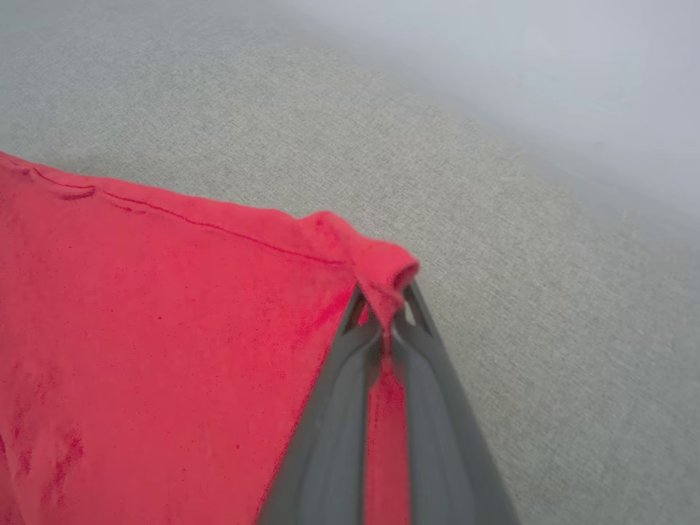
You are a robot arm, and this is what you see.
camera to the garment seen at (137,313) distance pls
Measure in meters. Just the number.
0.218
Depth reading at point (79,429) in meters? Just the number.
0.198
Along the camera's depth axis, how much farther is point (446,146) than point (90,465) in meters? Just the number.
0.126
